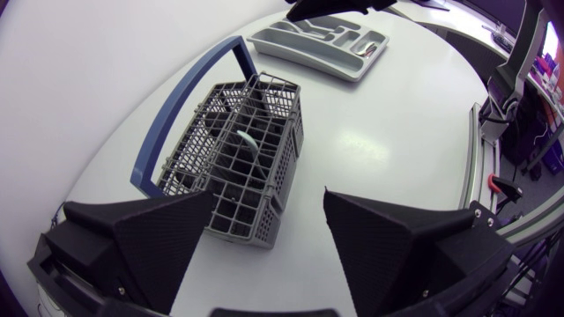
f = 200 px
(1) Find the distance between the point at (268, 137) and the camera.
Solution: Approximately 26 centimeters.
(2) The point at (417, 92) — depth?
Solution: Approximately 38 centimeters.
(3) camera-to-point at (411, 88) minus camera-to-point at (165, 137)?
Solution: Approximately 25 centimeters.
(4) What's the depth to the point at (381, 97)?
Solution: Approximately 39 centimeters.
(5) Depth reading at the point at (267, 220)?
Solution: Approximately 22 centimeters.
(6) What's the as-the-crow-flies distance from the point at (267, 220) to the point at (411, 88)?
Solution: Approximately 45 centimeters.
